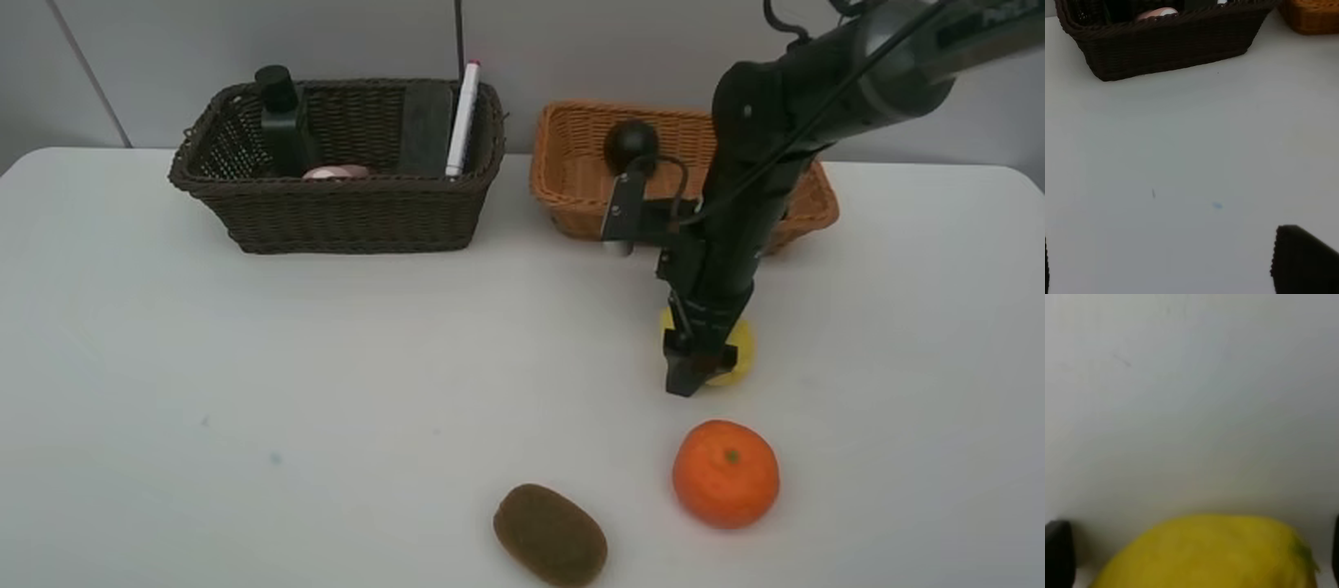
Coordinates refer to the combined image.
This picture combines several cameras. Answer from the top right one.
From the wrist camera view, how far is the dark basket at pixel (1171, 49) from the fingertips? 0.399 metres
